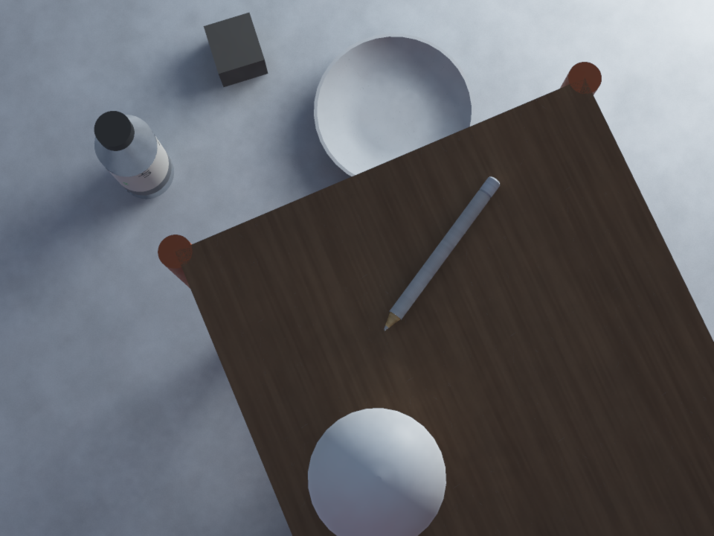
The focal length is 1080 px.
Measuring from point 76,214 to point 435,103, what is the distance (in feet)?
1.153

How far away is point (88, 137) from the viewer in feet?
3.327

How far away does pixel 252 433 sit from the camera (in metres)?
0.557

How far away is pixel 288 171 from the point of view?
100.8cm

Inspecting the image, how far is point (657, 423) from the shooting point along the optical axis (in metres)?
0.558

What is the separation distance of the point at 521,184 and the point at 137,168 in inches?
16.88

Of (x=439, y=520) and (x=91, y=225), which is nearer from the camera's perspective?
(x=439, y=520)

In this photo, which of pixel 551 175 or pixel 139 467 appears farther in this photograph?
pixel 139 467

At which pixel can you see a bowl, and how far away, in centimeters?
[389, 100], 101.5 centimeters

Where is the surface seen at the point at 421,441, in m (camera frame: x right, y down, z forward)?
(0.030, 0.081, 0.504)

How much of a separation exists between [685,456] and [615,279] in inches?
3.85

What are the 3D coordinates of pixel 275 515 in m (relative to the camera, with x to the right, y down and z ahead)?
(-0.072, 0.220, 0.958)

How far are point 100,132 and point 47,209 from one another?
16.7cm

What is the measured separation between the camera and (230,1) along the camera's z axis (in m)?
1.035

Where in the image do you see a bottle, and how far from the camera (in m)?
[132,154], 0.892 m

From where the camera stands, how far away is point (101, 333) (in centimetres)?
98.4

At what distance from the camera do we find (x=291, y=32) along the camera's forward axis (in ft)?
3.380

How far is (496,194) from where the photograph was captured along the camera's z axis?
22.73 inches

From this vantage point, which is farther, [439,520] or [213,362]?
[213,362]
